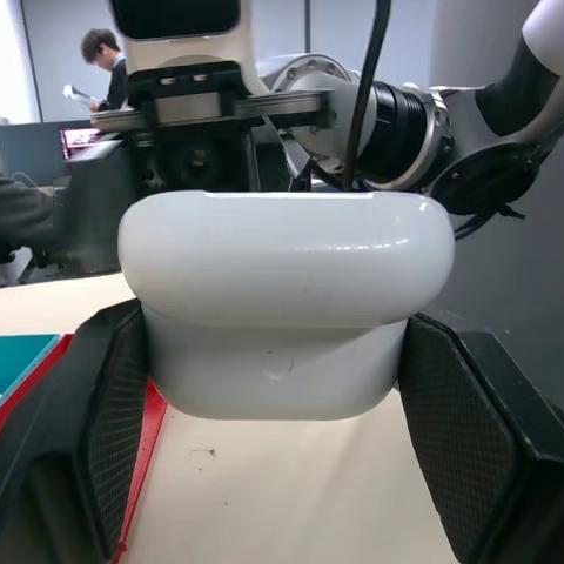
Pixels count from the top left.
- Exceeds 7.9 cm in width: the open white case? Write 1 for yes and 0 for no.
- 0
